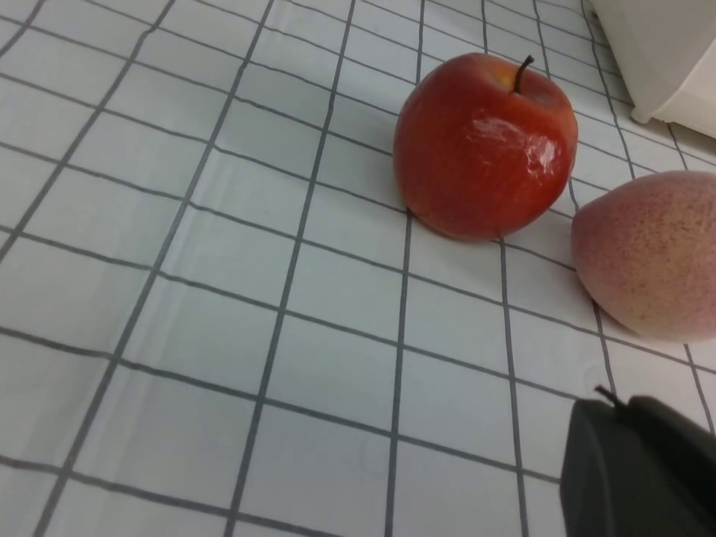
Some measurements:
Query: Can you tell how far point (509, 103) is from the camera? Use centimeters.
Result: 25.5
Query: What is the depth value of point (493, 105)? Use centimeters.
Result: 25.4
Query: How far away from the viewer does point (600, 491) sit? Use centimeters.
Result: 9.5
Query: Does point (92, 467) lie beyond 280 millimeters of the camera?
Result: no
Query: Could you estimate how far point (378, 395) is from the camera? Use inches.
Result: 9.0
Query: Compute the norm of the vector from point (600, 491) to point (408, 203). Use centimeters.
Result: 20.3
